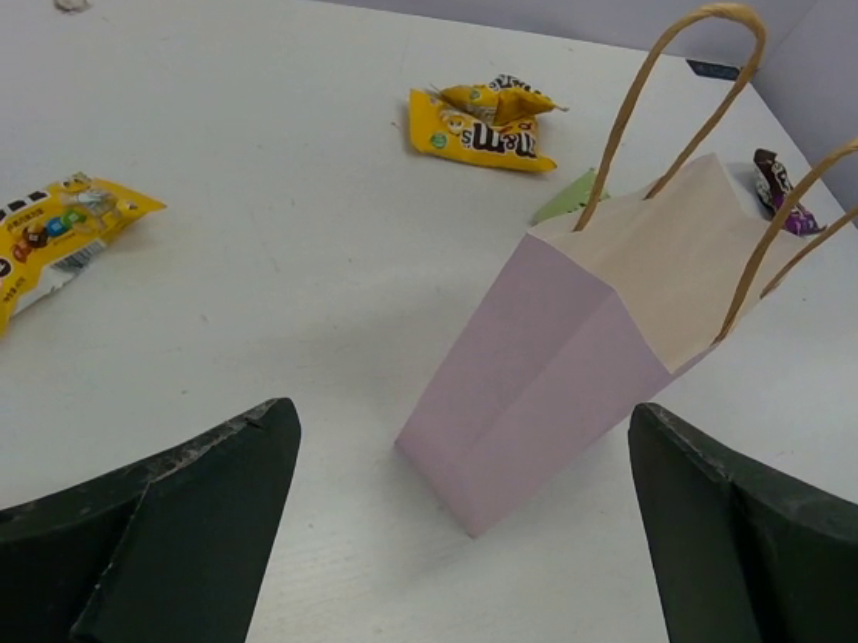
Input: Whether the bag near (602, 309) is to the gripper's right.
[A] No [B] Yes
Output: [B]
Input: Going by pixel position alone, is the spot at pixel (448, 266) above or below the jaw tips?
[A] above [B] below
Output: [A]
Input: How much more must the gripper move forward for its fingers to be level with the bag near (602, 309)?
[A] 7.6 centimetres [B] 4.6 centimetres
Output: [A]
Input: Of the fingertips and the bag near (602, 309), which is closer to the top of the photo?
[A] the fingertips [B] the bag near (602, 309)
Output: [B]
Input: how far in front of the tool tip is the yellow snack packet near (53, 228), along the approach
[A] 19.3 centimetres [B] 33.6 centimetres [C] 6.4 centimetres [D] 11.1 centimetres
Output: [A]
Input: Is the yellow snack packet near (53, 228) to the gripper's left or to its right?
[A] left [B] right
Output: [A]
